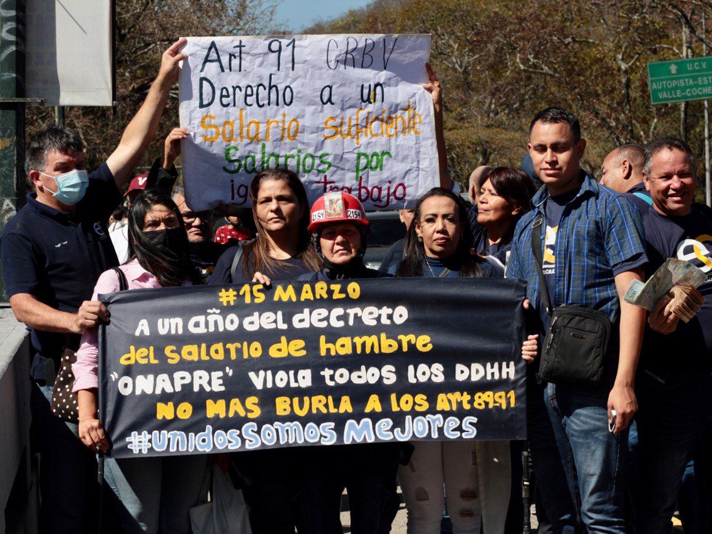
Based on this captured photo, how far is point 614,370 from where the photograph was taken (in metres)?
3.78

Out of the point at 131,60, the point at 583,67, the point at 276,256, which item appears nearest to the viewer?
the point at 276,256

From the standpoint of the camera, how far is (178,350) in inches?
157

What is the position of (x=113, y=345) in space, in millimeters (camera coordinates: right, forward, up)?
(-1031, 3951, -332)

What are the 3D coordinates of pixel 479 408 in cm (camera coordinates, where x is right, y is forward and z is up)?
(54, 401, -61)

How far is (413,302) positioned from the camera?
4033 mm

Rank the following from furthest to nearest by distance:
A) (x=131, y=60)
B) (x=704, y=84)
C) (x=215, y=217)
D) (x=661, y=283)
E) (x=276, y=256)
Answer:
(x=704, y=84)
(x=131, y=60)
(x=215, y=217)
(x=276, y=256)
(x=661, y=283)

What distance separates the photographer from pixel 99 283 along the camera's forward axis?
3995 millimetres

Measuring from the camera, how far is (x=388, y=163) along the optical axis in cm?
507

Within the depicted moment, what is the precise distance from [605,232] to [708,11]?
1969cm

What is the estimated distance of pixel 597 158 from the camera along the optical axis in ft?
135

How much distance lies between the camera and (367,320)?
4027 mm

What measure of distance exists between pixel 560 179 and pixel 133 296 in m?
1.86

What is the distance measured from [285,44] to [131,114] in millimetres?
12679

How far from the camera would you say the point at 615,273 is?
3.70 metres

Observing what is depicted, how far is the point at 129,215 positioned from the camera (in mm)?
4076

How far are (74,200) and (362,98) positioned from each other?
1.70 m

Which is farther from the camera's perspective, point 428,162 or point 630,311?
point 428,162

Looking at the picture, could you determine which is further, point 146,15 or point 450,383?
point 146,15

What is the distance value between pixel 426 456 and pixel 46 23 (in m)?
3.59

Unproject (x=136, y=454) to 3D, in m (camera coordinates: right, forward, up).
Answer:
(-0.91, 3.88, -0.78)

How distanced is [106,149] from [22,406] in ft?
41.9
